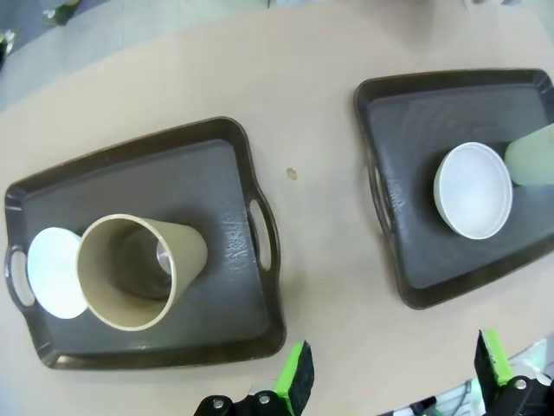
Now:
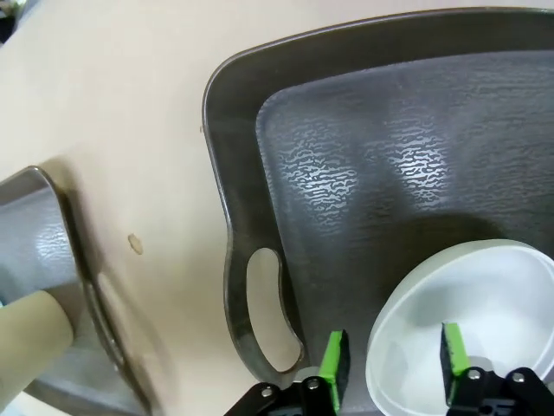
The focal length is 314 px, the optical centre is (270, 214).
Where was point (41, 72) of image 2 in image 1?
[196, 73]
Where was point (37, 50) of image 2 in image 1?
[193, 63]
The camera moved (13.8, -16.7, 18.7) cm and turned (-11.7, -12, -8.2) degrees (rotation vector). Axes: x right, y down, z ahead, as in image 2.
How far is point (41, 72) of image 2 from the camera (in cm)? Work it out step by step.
In image 1: (196, 73)
Lens distortion: too large to triangulate
Estimated depth ≈ 12.9 cm
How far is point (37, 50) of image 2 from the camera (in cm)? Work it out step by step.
In image 1: (193, 63)
Lens distortion: too large to triangulate
Estimated depth ≈ 12.4 cm
